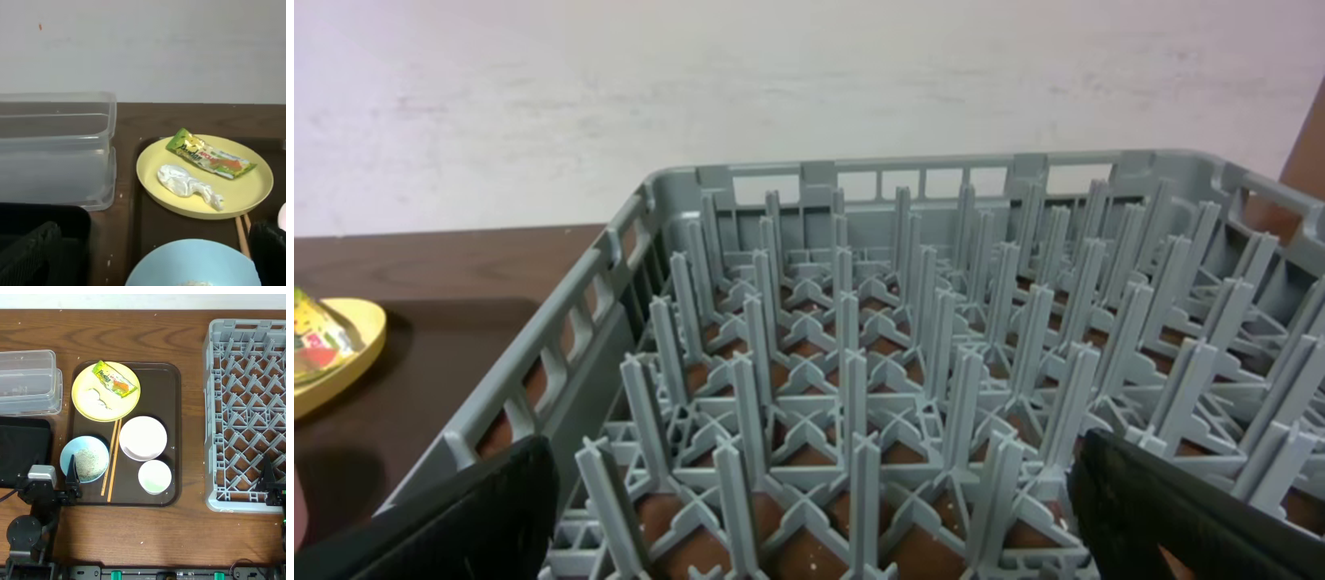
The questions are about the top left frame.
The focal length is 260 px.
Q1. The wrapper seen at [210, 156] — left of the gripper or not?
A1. no

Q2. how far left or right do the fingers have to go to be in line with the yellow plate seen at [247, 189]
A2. right 0.127 m

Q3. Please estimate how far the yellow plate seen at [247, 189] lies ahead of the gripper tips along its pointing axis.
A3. 0.217 m

